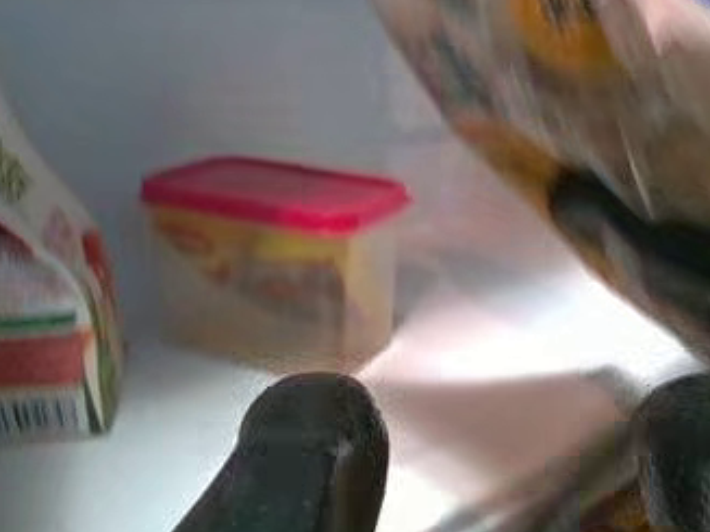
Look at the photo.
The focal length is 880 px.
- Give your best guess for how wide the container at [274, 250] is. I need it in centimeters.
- ~9 centimeters
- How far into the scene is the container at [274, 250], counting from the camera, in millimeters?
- ~316 millimeters
